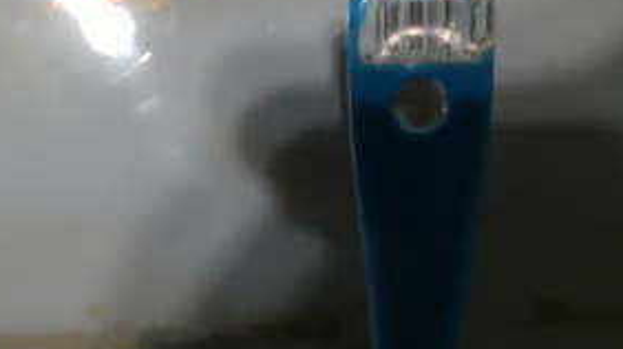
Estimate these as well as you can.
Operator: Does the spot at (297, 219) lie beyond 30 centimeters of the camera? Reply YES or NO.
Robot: NO
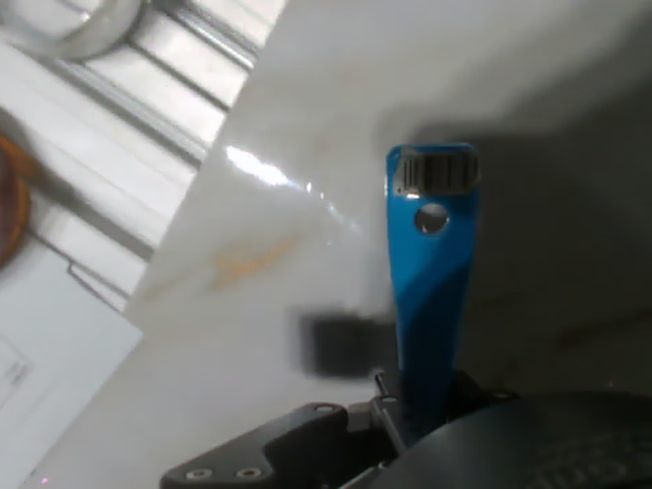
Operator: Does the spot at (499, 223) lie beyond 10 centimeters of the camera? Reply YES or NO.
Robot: YES
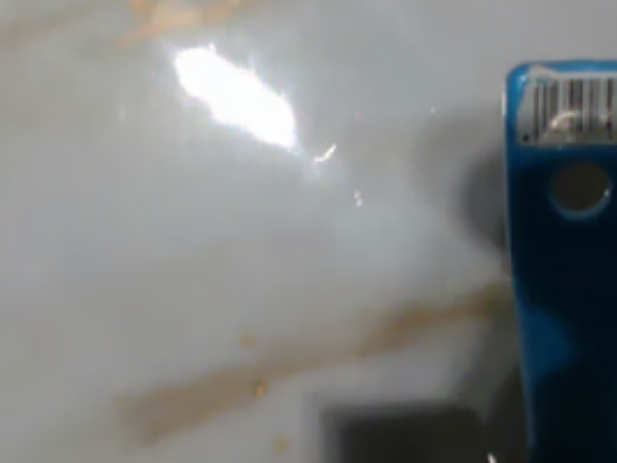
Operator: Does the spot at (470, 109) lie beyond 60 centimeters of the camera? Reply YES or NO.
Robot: NO
